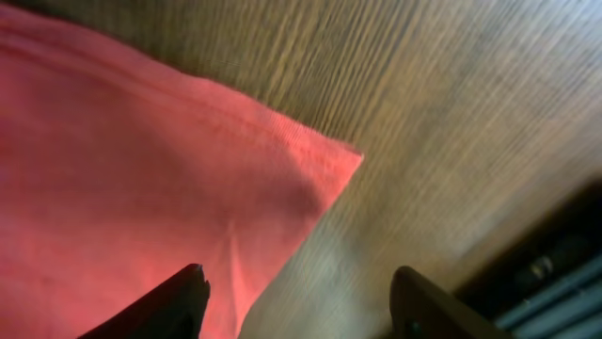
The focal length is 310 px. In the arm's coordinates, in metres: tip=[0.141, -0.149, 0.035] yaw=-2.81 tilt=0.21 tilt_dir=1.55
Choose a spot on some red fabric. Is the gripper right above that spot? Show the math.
Red fabric: pixel (164, 177)
Where the gripper would land: (306, 185)
Gap right in the picture ≈ -0.064 m
Gap up in the picture ≈ 0.001 m
Picture right, in the arm's axes = (cos(yaw), sin(yaw)) = (cos(-2.81), sin(-2.81)) = (-0.946, -0.326)
Picture up, in the arm's axes = (-sin(yaw), cos(yaw)) = (0.326, -0.946)
Move = gap right × picture right + gap up × picture up = -0.064 × (-0.946, -0.326) + 0.001 × (0.326, -0.946) = (0.061, 0.020) m
Goal = tip + move = (0.141, -0.149) + (0.061, 0.020) = (0.202, -0.129) m
Length of the move = √(0.061² + 0.020²) = 0.064 m
Lined up (within 0.02 m)? 0.064 ≥ 0.02, so no
